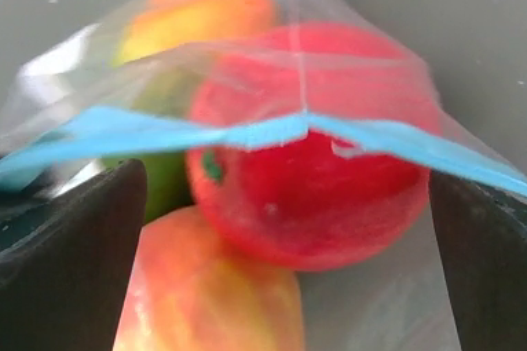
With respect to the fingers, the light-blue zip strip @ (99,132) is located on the left.
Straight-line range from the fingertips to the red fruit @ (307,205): 1.1 cm.
